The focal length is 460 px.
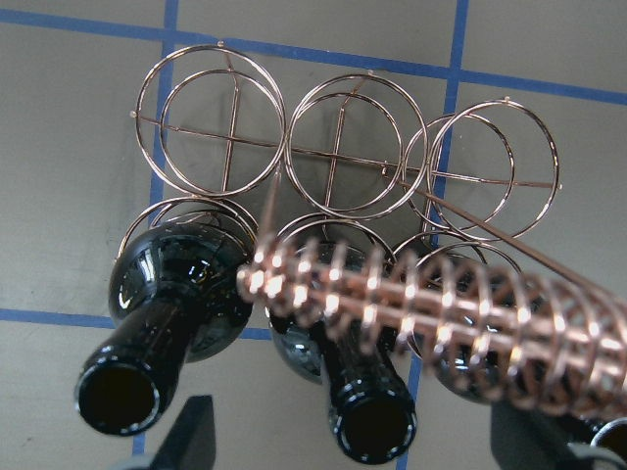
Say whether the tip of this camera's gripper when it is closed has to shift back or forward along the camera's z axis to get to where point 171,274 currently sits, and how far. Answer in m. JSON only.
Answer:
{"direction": "forward", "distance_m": 0.054}

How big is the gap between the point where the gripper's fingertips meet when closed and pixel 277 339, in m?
0.09

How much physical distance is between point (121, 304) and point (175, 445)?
0.428ft

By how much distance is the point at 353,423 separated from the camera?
0.468 feet

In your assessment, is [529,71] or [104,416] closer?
[104,416]

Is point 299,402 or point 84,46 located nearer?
point 84,46

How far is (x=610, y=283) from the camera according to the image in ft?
1.39

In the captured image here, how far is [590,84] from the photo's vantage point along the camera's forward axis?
40.0cm

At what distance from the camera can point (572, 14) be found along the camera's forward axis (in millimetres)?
391

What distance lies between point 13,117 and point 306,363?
12.35 inches

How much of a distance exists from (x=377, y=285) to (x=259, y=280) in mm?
21

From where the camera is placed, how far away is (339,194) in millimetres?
392

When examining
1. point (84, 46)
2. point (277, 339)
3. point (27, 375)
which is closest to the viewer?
point (277, 339)

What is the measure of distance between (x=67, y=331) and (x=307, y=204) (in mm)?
230

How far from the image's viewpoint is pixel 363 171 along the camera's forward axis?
0.39 metres

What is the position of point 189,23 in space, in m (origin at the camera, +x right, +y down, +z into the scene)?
(-0.101, -0.169, 0.364)

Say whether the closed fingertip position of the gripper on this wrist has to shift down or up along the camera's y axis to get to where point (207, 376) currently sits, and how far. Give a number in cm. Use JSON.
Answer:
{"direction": "down", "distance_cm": 6.6}

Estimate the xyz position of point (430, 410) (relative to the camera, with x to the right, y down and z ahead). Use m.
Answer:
(0.106, 0.163, 0.421)

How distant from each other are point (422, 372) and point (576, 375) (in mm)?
334

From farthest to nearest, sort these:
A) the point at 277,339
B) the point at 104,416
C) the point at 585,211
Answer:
1. the point at 585,211
2. the point at 277,339
3. the point at 104,416

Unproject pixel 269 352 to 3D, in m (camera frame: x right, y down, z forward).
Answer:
(-0.040, 0.103, 0.401)

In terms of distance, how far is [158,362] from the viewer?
0.492 ft

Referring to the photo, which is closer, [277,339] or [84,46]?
[277,339]

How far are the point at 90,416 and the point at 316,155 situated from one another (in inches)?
11.12

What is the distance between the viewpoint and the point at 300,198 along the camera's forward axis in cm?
38.8

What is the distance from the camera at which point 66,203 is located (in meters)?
0.37

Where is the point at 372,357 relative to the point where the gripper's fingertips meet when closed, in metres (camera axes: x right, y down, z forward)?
(0.009, -0.014, 0.003)
